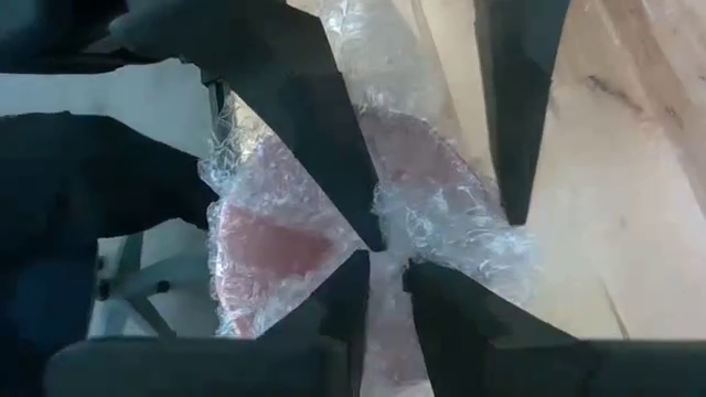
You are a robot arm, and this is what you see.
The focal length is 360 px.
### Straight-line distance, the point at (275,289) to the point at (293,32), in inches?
2.9

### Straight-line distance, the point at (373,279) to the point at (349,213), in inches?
0.9

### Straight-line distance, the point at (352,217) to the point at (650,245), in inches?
5.8

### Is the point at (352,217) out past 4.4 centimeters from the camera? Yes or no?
yes

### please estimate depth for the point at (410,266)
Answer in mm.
101

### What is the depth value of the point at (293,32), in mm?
81

